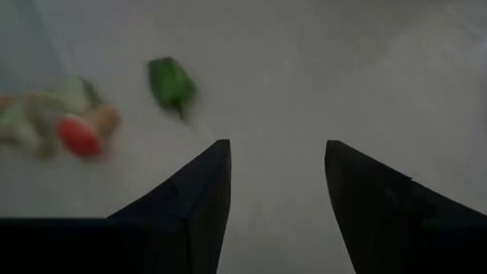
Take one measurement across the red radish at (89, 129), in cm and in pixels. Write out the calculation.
Physical span ≈ 2.6 cm
Edge pixels: (86, 115), (96, 155)
Span in pixels = √((96 − 86)² + (155 − 115)²) = 41 px
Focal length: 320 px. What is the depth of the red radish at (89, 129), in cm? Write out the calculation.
Distance = focal length × physical span ÷ span in pixels = 320 × 2.6 ÷ 41 = 20.3 cm
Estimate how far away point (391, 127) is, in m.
0.209
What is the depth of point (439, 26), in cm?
25.2
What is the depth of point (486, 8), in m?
0.263
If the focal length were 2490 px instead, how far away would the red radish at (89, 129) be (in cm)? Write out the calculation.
Distance = focal length × physical span ÷ span in pixels = 2490 × 2.6 ÷ 41 = 157.9 cm
